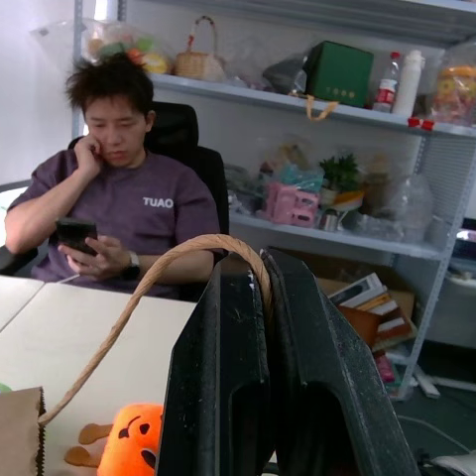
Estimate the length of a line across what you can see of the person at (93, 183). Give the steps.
Physical size ≈ 42.3 cm
Endpoints: (5, 230), (151, 153)
Size in the image = sqrt((151 - 5)^2 + (230 - 153)^2) = 165 px
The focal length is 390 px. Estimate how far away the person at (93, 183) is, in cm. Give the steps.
Distance = focal length * physical size / size in the image = 390 * 42.3 / 165 = 100.0 cm
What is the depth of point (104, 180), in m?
1.015
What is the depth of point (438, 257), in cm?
154.4
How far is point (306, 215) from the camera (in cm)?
154.5
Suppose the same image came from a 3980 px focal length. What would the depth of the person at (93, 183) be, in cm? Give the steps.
Distance = focal length * physical size / size in the image = 3980 * 42.3 / 165 = 1020.3 cm
